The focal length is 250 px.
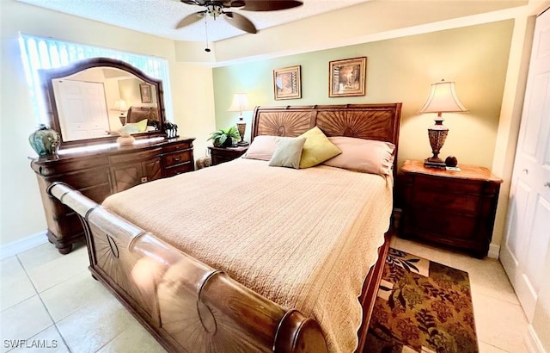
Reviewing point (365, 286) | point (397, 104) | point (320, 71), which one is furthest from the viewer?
point (320, 71)

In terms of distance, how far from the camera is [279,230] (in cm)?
137

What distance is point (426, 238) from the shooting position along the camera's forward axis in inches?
102

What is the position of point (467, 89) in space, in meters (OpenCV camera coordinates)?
(1.90, -0.86, 2.50)

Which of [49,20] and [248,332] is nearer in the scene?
[248,332]

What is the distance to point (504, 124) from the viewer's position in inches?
91.1

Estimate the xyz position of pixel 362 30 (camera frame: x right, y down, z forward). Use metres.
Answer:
(0.92, -1.54, 2.69)

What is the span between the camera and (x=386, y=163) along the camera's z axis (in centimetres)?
253

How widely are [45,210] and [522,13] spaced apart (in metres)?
4.85

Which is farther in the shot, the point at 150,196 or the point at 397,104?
the point at 397,104

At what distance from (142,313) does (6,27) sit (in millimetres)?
2961

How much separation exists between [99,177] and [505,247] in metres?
4.05

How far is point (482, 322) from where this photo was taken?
1.70m

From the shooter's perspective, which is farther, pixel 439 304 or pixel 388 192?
pixel 388 192

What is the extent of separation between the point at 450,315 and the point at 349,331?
1156 millimetres

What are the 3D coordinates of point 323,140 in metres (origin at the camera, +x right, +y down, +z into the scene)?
(0.55, -0.40, 2.87)

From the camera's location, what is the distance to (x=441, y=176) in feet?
7.71

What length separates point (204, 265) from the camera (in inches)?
39.7

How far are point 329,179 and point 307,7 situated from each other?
1.88 metres

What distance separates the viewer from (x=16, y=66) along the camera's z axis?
98.5 inches

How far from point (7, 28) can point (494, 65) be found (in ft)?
15.1

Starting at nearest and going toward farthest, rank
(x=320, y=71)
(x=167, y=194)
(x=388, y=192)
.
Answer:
(x=167, y=194) < (x=388, y=192) < (x=320, y=71)

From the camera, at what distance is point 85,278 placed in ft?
7.27
